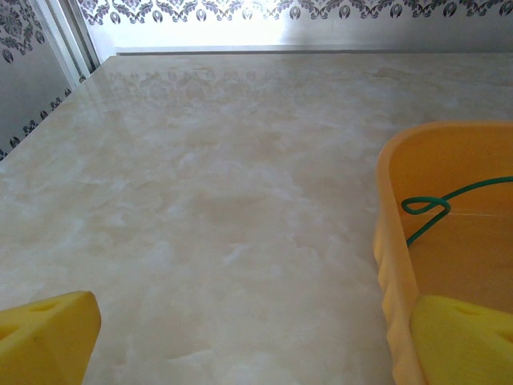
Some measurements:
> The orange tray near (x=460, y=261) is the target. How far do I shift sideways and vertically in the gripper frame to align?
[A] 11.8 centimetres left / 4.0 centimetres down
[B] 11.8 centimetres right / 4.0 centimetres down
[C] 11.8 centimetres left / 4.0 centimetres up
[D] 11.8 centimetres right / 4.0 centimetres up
[B]
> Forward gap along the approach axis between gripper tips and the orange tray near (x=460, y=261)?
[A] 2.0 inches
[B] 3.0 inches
[B]
